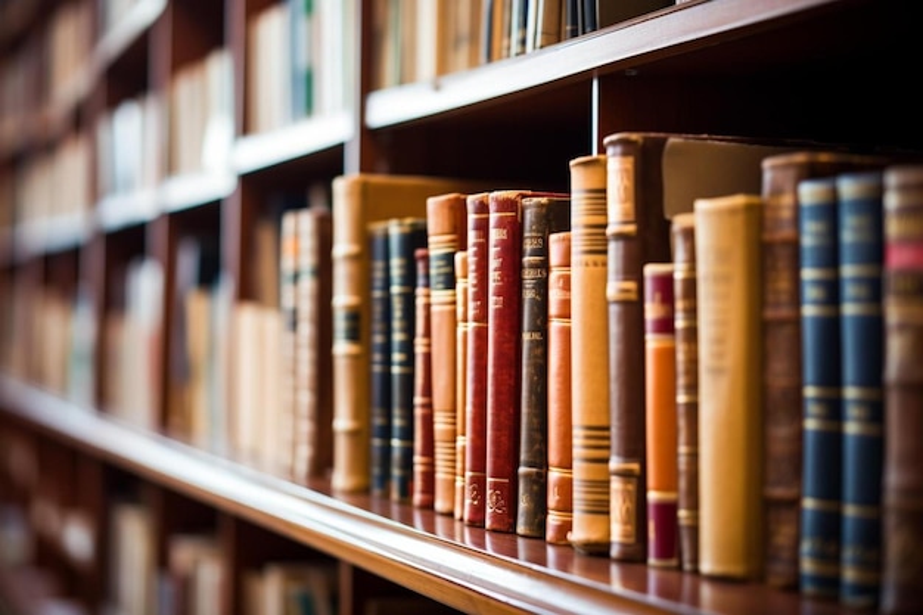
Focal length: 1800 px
> Find the real distance, not the image one, between the maroon book spine near x=476, y=360 and the book near x=863, y=382. Roughly is fine. Reply in plain English.
The Euclidean distance from the maroon book spine near x=476, y=360 to the book near x=863, y=382 measures 34 centimetres.
> Depth-wise, which is further back, the maroon book spine near x=476, y=360 or the book near x=863, y=382? Reply in plain English.
When the maroon book spine near x=476, y=360 and the book near x=863, y=382 are compared by camera distance, the farther is the maroon book spine.
> distance camera the tan book near x=590, y=356
Roughly is fine. Reply in plain English.
The camera sees the tan book near x=590, y=356 at a depth of 113 centimetres.
> What is the distance between the camera and the hardcover book near x=534, y=359? Roughly is fine. Reply in plain English.
Measured from the camera, the hardcover book near x=534, y=359 is 119 centimetres away.
> Determine the distance from the brown leather book near x=785, y=351 to the hardcover book near x=534, y=359. Roughly is fine. Reply in plain English.
distance from the brown leather book near x=785, y=351 to the hardcover book near x=534, y=359 is roughly 22 centimetres
> What's the camera's distance to point x=465, y=509? Roughly is fine. Reply in plain English.
In this image, the depth of point x=465, y=509 is roughly 125 centimetres.
